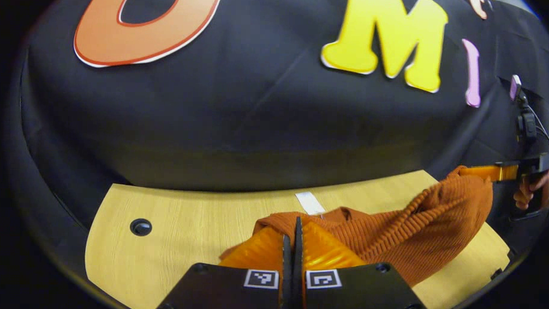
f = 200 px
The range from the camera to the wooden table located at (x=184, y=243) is 36.5 centimetres.
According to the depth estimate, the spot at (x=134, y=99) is 26.2 centimetres from the camera.
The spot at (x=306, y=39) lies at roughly 25.9 centimetres from the camera.
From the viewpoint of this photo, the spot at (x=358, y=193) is 54.5 centimetres away.
